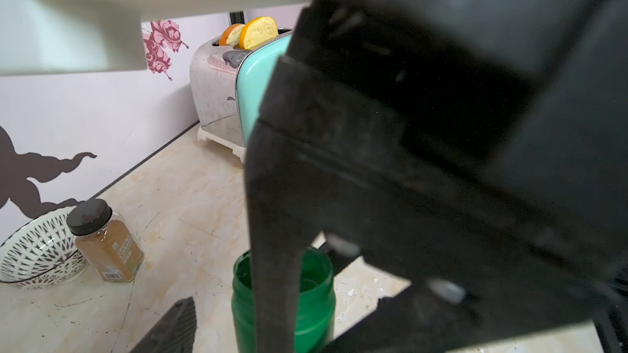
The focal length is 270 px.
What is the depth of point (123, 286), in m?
0.352
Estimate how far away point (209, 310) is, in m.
0.320
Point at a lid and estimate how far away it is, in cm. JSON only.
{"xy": [88, 218], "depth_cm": 30.6}
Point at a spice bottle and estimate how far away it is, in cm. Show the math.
Pixel: (107, 244)
Edge pixels: (77, 205), (135, 275)
Size in pixels = √((135 - 77)² + (275 - 205)²) = 91 px
Physical size ≈ 11.0 cm
Depth = focal length · physical size / size in pixels = 270 · 11.0 / 91 = 32.6 cm
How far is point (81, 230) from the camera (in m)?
0.300
